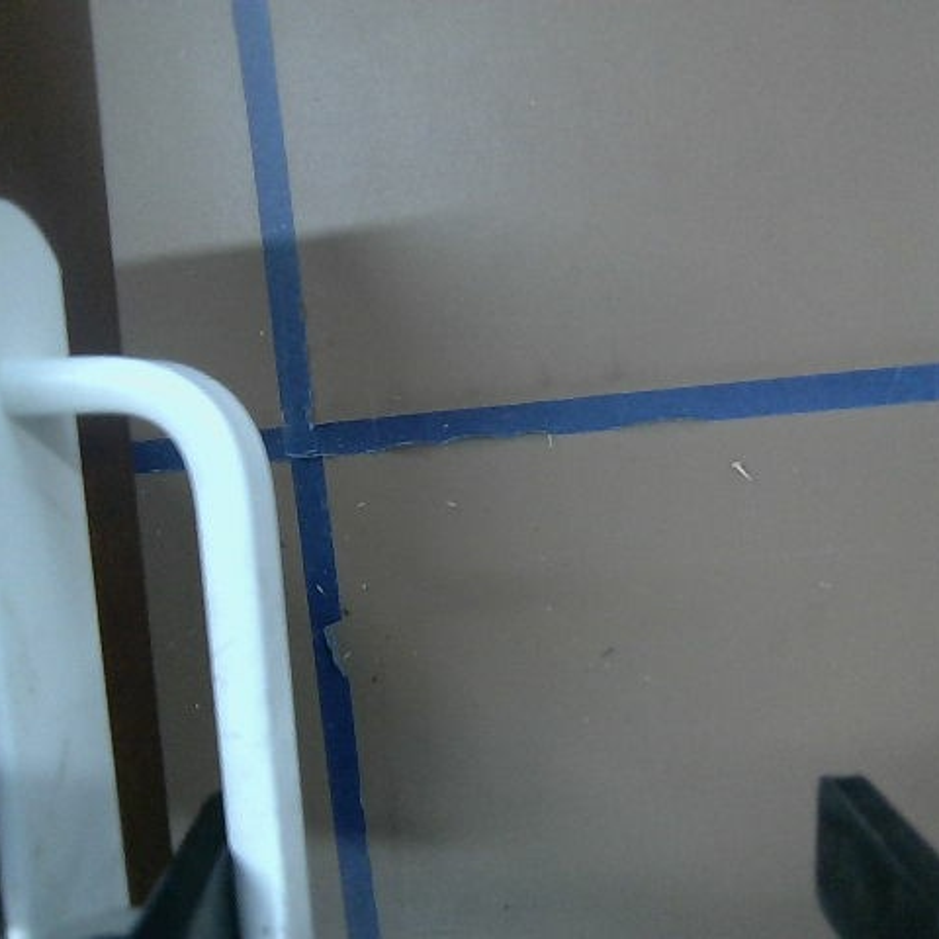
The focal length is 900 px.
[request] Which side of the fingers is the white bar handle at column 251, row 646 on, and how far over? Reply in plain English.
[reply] Maybe 1.6 inches to the left.
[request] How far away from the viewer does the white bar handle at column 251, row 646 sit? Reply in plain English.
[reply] Maybe 4.8 inches.
